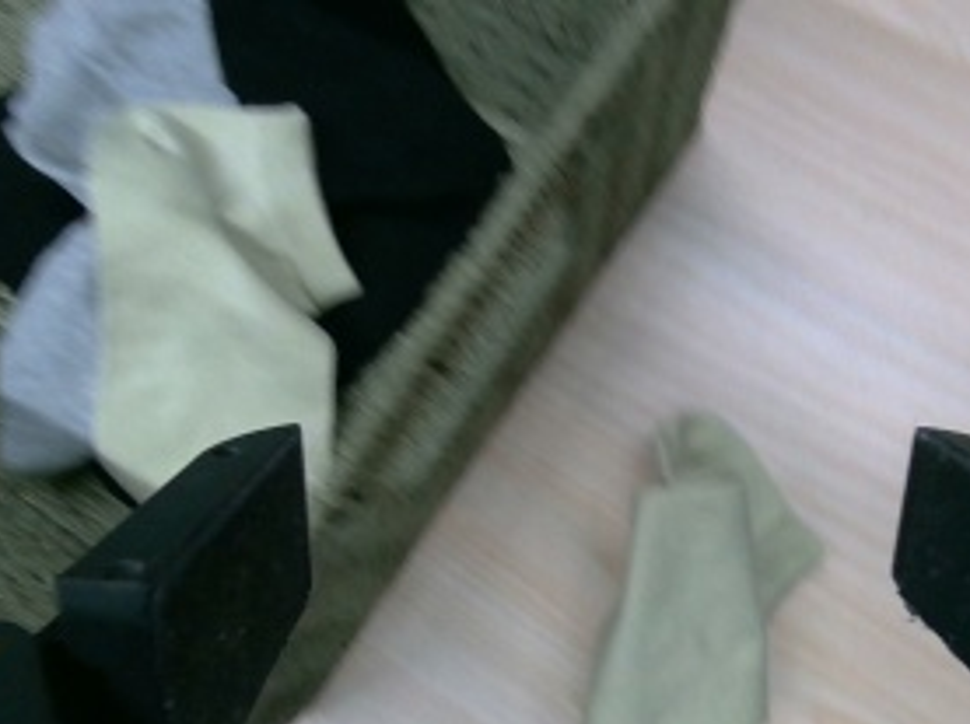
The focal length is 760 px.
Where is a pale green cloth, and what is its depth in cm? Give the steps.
Position in the image: (222, 271)
Edge pixels: (104, 303), (349, 299)
Span in the image = sqrt((349 - 104)**2 + (303 - 299)**2) = 245 px
True span ~ 7.7 cm
Distance = focal length * true span / span in the image = 760 * 7.7 / 245 = 23.9 cm
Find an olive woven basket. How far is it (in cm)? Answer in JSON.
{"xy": [611, 61], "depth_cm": 15.3}
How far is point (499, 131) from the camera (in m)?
0.28
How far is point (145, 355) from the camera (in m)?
0.25
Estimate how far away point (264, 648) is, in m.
0.08
